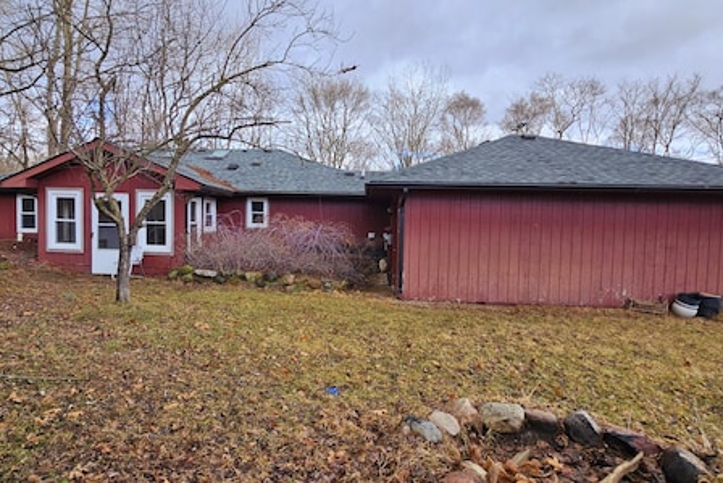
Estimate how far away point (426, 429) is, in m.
3.051
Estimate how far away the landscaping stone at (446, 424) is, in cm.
319.8
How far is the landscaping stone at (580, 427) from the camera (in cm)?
325.6
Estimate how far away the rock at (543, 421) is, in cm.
334.0
